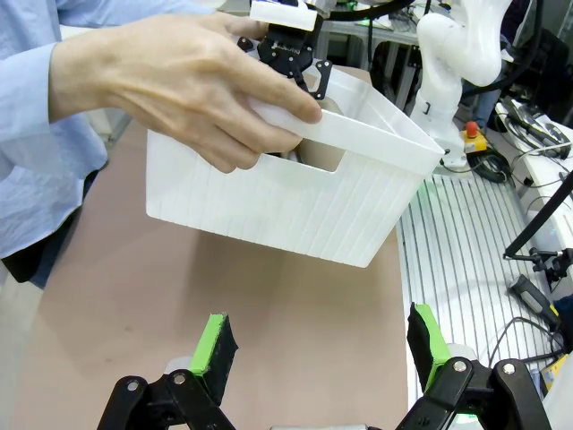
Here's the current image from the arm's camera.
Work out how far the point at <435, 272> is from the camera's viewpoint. ~0.671 metres
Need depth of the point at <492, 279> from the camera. ~0.661 metres
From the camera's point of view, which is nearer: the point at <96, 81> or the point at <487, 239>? the point at <96, 81>
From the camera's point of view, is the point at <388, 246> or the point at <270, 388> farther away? the point at <388, 246>
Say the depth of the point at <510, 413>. ~0.064 metres
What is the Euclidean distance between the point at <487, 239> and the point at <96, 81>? ~0.867 metres
